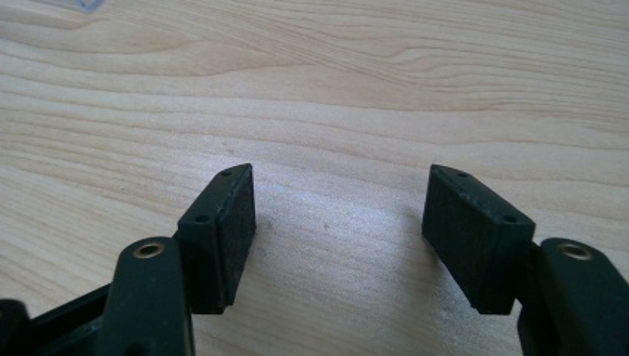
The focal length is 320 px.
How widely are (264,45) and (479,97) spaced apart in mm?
100

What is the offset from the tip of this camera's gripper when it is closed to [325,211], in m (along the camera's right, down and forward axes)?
(-0.005, 0.005, 0.002)

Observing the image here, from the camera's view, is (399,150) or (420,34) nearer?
(399,150)

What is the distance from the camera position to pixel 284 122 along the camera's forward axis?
5.20 inches

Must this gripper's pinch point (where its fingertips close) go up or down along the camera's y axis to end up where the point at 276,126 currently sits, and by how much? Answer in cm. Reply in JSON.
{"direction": "up", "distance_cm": 2.7}

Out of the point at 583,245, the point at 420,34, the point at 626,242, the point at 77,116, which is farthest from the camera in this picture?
the point at 420,34

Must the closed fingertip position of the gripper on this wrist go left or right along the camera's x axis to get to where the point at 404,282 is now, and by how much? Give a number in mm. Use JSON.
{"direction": "right", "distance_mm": 20}

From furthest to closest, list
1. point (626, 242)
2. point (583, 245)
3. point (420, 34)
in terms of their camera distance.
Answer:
point (420, 34) > point (626, 242) > point (583, 245)

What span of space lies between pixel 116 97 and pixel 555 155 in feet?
0.598

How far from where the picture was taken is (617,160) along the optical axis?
0.123m

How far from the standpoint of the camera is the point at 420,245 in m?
0.108

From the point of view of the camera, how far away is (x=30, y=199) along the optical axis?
0.116m

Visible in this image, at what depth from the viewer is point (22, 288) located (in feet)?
0.334

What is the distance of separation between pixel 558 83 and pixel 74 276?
204 mm

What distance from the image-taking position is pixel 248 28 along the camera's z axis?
0.521 feet

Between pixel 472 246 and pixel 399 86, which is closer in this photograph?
pixel 472 246

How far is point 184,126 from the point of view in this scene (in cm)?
13.1

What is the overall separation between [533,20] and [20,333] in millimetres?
221

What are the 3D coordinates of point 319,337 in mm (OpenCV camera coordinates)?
(2, 47, 95)

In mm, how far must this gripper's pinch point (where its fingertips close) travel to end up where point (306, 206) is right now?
12

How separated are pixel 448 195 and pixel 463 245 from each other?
0.044 ft

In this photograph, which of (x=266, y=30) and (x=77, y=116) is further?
(x=266, y=30)

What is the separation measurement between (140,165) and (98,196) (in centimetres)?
1.8

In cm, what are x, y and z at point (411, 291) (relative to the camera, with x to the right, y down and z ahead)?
(3.1, 3.6, 10.1)

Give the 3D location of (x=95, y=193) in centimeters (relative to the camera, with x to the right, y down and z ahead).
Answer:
(-8.0, 0.6, 11.7)

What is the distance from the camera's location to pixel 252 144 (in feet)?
0.417

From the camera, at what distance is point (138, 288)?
5.3 cm
